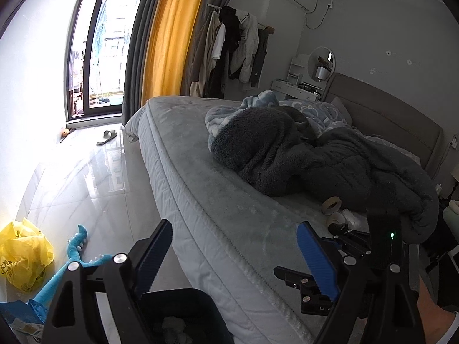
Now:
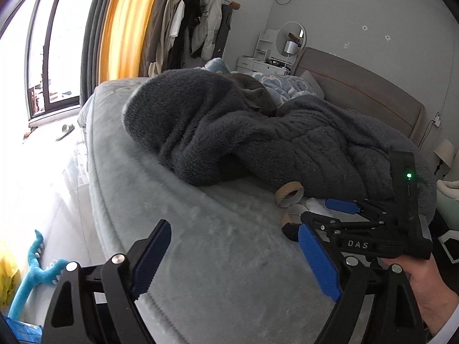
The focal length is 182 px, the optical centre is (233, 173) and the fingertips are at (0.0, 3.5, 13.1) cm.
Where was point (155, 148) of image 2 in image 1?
[237, 166]
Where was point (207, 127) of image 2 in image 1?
[285, 156]
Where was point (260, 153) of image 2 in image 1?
[315, 175]
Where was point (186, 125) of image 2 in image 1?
[266, 152]
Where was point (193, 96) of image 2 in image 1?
[272, 131]
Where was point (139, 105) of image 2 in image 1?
[231, 133]
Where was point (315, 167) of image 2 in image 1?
[349, 187]
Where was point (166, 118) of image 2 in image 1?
[252, 145]
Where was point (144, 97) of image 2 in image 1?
[235, 127]
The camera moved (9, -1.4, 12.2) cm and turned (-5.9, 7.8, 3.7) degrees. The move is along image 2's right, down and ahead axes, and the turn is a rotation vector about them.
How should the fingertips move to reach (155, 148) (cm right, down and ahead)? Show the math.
In image 1: (237, 166)
Lens distortion: too large to triangulate
Depth by eye ≈ 30.4 cm
Right of the camera ≈ -14.2 cm
Down from the camera ≈ -4.6 cm
From the fingertips = (right, down, depth) - fingertips = (-14.2, -4.6, 30.4) - (0.0, 3.5, 13.1) = (-14.2, -8.1, 17.3) cm
Between the fingers? no
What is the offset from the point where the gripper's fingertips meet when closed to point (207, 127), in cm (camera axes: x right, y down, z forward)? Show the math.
In image 1: (285, 156)
Lens distortion: small
Corrected for the turn = (285, 156) rotated by (5.9, -7.8, -3.7) degrees = (258, 135)
Parallax in x = 258 - 207 = 51 px
Pixels from centre = 258 - 233 = 25 px
Depth = (focal length * move right - pixels from centre * move ahead) / parallax = (182 * 9 - 25 * 12.2) / 51 = (1638 - 305) / 51 = 1333 / 51 = 26.1 cm
Right of the camera ≈ -3.9 cm
Down from the camera ≈ -6.8 cm
From the fingertips = (right, down, depth) - fingertips = (-3.9, -6.8, 26.1) - (0.0, 3.5, 13.1) = (-3.9, -10.3, 13.0) cm
Between the fingers? no
